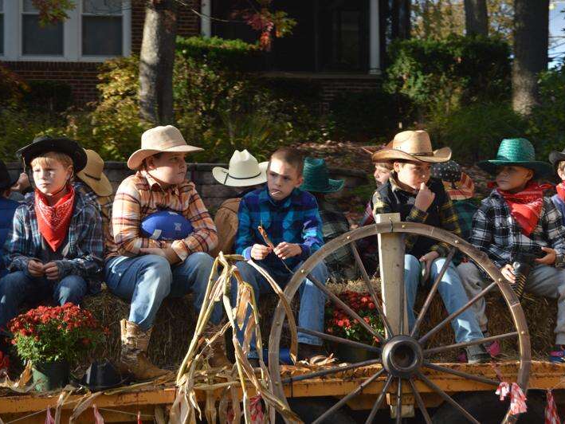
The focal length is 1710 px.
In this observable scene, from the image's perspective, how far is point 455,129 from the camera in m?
23.0

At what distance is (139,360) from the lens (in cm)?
908

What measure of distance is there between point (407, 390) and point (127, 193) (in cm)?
220

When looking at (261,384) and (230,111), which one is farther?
(230,111)

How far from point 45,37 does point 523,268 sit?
20.0 meters

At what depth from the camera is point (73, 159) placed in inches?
405

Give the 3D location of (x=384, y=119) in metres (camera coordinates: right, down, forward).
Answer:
(1.60, -1.45, 26.89)

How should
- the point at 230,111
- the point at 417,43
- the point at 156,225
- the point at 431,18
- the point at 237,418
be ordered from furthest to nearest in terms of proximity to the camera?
the point at 431,18 > the point at 417,43 > the point at 230,111 > the point at 156,225 > the point at 237,418

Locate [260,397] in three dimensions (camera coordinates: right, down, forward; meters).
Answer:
(-0.11, 0.91, 8.44)

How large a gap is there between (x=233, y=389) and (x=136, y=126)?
34.5 ft

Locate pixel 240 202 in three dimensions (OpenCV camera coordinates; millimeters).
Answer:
(-269, -58, 10886)

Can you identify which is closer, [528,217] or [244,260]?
[244,260]

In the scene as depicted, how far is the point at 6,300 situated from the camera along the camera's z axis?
9.42 m

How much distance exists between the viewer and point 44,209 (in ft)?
32.3

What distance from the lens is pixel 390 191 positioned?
35.1ft

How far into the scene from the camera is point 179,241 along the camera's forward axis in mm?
9925

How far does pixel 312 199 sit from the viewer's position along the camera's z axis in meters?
10.7

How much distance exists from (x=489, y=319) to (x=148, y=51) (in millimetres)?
10229

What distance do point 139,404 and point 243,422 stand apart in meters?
1.56

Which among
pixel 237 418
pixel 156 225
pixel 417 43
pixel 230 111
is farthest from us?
pixel 417 43

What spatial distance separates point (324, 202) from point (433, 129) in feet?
39.2

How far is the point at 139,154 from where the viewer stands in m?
10.3
